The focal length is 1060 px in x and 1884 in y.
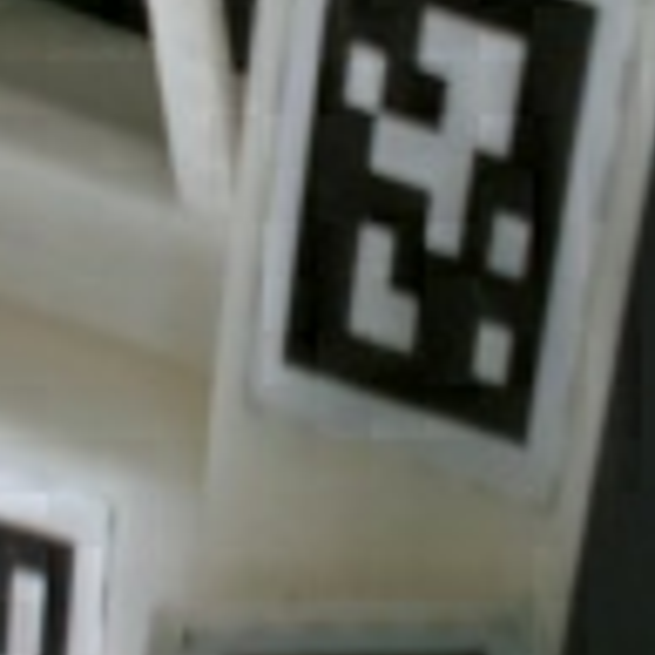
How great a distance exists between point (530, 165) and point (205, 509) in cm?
3.0

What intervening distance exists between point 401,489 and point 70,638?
0.096ft

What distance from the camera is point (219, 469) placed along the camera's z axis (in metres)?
0.087

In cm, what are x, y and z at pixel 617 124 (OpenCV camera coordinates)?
(2.2, -0.9, 8.3)

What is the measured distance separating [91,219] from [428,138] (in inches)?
1.18

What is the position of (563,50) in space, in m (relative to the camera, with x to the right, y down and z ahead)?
(0.018, -0.012, 0.082)

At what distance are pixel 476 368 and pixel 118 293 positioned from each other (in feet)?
0.103

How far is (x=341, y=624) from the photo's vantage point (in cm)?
8.6

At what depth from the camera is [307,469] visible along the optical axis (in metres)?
0.088

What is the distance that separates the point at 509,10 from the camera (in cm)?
8.1

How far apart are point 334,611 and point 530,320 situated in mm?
21

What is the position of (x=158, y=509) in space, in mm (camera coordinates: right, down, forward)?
(-14, 9, 88)

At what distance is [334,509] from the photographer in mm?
88

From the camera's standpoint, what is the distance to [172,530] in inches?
3.49

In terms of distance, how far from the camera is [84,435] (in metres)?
0.088

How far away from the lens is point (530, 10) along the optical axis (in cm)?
8.1

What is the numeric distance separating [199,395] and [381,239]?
0.019 metres

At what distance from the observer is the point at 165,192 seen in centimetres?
9.2
